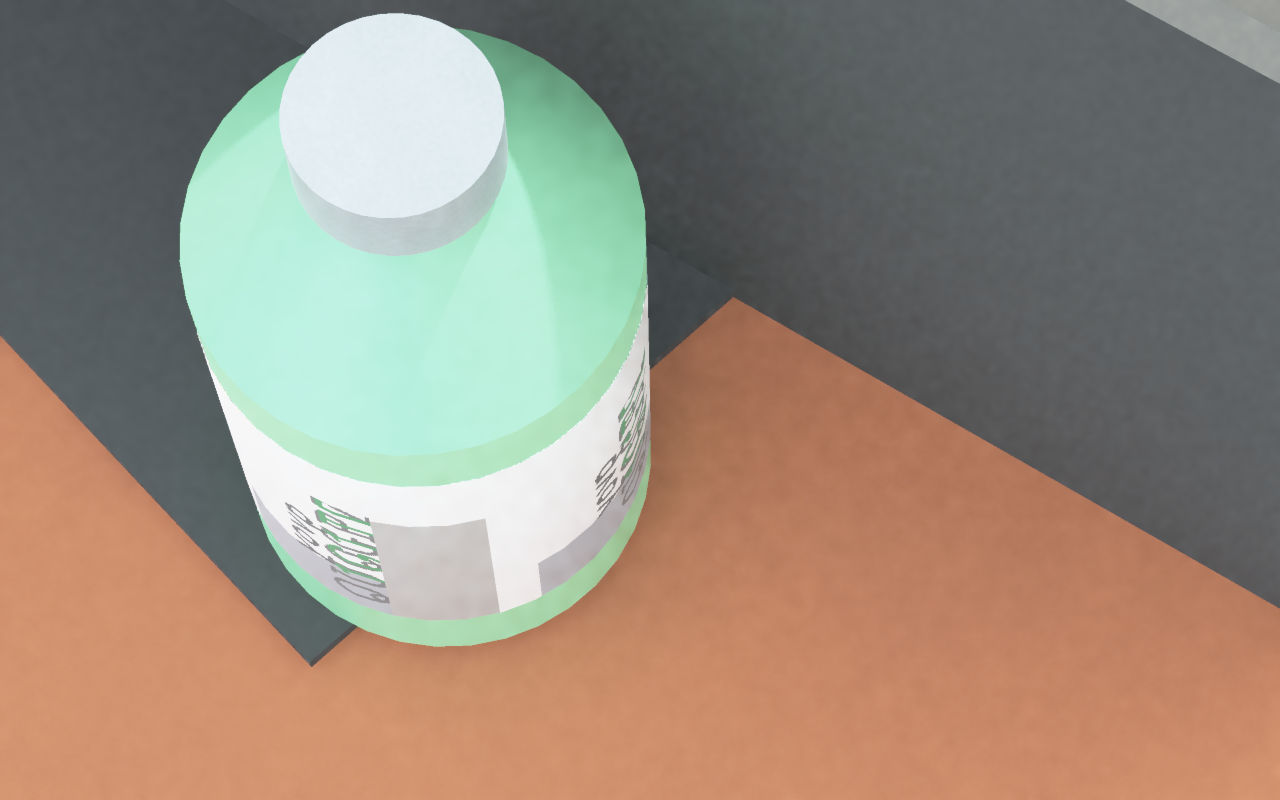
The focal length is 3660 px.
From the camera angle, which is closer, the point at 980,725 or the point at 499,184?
the point at 499,184

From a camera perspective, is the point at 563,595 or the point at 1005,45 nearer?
the point at 1005,45

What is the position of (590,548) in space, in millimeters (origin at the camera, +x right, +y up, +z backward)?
(-8, -24, -586)

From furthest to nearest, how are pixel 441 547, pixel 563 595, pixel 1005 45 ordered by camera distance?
1. pixel 563 595
2. pixel 441 547
3. pixel 1005 45

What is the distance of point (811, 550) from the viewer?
2.006ft

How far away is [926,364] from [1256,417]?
0.074 m

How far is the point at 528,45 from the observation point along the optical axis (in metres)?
0.582

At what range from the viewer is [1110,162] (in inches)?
19.66

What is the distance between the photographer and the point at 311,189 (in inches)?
19.06

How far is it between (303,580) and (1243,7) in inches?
7.61

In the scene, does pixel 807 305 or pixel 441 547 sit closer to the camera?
pixel 441 547

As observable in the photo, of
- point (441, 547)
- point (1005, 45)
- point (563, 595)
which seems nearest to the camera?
point (1005, 45)

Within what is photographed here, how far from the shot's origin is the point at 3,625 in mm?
608

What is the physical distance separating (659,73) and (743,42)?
0.099ft

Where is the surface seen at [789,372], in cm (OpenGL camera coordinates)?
(2.5, 0.5, -62.3)

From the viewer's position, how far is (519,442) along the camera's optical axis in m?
0.521

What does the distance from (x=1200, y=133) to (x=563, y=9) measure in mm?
123

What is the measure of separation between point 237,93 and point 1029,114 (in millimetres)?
185

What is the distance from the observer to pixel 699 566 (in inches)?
24.04

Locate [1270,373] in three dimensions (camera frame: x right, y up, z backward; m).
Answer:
(0.091, 0.004, -0.529)

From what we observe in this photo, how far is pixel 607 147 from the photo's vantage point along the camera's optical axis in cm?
52.7

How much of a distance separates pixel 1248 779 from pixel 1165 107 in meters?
0.160

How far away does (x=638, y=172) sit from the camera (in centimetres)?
60.3
